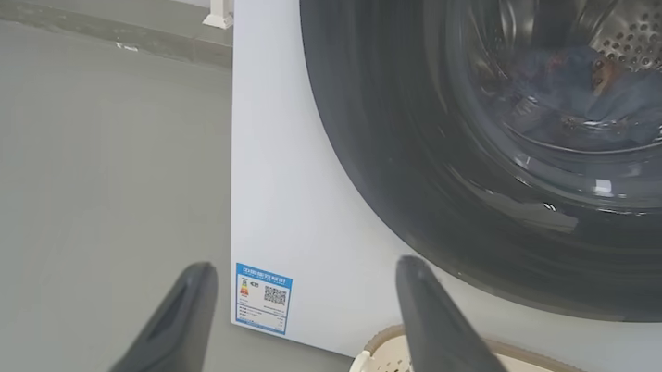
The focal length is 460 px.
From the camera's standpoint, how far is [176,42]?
1.07m

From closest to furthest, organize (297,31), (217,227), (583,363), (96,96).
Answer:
(297,31) → (583,363) → (217,227) → (96,96)

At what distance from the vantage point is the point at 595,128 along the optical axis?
1.303 ft

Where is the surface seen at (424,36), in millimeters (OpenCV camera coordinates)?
(64, -103, 313)

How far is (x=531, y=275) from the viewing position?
1.166 feet

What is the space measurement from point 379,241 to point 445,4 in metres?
0.21

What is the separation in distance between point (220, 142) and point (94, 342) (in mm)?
452

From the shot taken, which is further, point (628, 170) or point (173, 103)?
point (173, 103)

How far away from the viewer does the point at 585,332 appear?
426mm

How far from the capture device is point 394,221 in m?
0.36

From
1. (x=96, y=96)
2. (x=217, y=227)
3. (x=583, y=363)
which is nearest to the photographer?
(x=583, y=363)

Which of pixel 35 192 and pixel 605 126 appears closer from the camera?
pixel 605 126

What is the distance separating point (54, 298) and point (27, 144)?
1.274 ft

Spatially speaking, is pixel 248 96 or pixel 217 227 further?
pixel 217 227

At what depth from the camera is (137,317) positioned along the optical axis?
55.9 cm

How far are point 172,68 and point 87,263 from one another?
0.61m

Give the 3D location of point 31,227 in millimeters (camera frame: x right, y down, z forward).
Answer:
(-447, 62, 656)

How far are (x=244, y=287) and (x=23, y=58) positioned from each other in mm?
943

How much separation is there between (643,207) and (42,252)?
705 millimetres

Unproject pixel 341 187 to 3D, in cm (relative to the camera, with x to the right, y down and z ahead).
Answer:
(0.9, 0.2, 39.6)

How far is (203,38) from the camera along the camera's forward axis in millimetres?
1050

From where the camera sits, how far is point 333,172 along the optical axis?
15.30 inches

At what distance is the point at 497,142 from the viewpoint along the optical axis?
350mm
